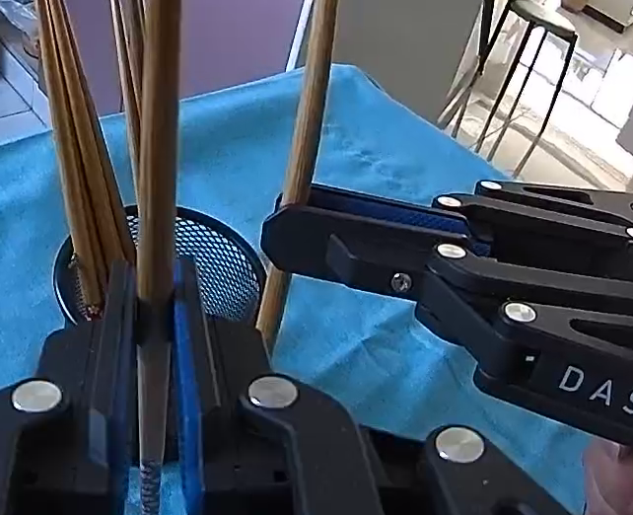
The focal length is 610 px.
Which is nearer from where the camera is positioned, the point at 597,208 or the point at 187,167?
the point at 597,208

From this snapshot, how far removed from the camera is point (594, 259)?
0.172 meters

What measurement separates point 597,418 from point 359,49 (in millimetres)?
894

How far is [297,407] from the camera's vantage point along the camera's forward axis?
0.085 m

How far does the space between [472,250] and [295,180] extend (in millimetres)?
52

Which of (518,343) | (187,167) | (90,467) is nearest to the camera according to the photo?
(90,467)

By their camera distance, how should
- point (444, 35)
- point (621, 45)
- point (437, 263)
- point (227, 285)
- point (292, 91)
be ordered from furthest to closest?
point (621, 45)
point (444, 35)
point (292, 91)
point (227, 285)
point (437, 263)

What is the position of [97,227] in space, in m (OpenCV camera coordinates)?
(-0.090, -0.011, 0.239)

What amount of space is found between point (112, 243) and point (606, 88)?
4.280 metres

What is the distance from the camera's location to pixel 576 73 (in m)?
3.832

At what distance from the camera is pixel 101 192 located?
235 mm

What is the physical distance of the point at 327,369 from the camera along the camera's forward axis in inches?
14.04

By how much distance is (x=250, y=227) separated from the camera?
0.420 m

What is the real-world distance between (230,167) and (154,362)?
359 millimetres

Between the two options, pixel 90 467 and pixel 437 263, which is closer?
pixel 90 467

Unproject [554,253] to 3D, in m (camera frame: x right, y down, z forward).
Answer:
(0.073, 0.002, 0.175)

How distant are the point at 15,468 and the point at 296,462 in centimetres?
3.5

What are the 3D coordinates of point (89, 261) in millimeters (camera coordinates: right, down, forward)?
(-92, 3, 237)

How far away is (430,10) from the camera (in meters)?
1.038

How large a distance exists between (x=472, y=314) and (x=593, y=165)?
3.188m

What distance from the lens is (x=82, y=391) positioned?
0.085 meters

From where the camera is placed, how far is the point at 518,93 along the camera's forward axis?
3.141 meters

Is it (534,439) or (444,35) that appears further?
(444,35)
